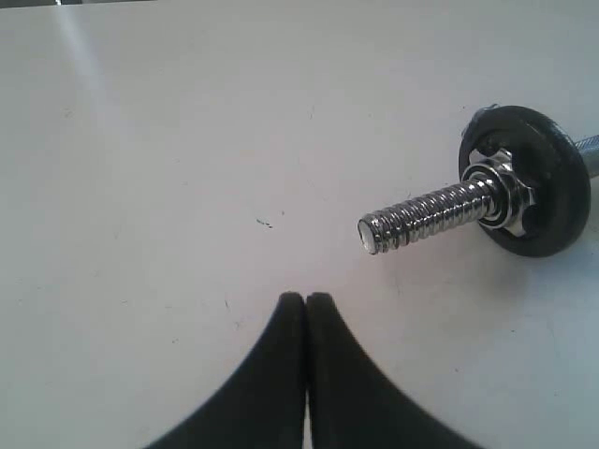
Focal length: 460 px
is there a chrome nut here
Answer: yes
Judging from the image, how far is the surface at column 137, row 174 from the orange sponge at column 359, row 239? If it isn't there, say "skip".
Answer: skip
